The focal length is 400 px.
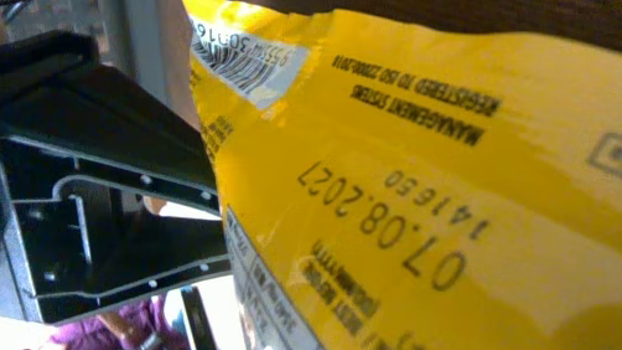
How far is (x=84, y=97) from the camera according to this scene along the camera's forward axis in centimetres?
11.4

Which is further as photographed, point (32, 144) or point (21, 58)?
point (21, 58)

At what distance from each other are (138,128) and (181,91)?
0.223 m

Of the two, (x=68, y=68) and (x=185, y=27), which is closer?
(x=68, y=68)

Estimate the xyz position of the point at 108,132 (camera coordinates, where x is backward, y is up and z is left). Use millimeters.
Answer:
(-107, 11, 53)

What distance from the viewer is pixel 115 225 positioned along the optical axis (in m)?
0.130

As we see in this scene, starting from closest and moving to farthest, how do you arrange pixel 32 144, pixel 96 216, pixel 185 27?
pixel 32 144 → pixel 96 216 → pixel 185 27

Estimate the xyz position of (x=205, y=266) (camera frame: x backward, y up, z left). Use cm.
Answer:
(-12.5, -2.7, 3.2)

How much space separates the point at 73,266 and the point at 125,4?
12.87 inches

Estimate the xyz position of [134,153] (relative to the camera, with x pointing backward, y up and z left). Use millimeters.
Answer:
(-105, 6, 45)

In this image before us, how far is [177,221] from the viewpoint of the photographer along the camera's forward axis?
14.2 centimetres

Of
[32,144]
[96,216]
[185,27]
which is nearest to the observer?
[32,144]

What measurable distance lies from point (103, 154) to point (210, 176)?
0.086 feet

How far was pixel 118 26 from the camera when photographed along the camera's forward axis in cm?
37.4

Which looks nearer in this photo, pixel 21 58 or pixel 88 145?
pixel 88 145

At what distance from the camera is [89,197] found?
0.365ft

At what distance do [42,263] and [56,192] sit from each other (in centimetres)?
2.5

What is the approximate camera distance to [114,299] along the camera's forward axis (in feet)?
0.405

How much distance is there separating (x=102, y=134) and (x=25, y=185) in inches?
0.80

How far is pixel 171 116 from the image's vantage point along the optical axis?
0.125 metres

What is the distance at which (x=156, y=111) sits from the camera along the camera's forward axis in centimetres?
12.3

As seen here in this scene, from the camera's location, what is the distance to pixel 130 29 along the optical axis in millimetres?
383
